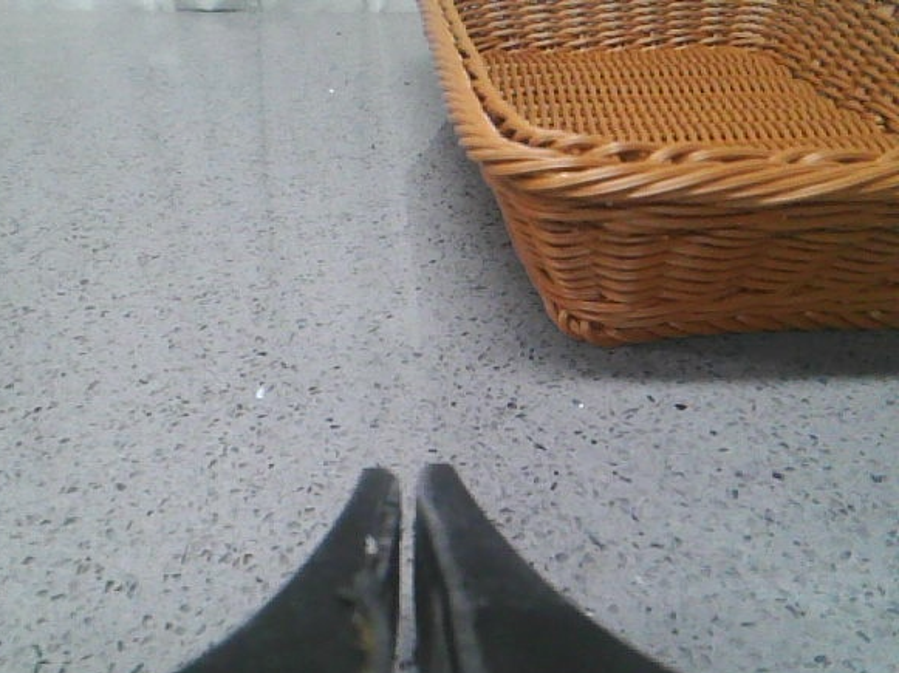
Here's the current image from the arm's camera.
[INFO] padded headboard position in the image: no padded headboard in view
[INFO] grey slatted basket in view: no
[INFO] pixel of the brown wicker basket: 683,186
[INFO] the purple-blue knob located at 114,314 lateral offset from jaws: not in the image
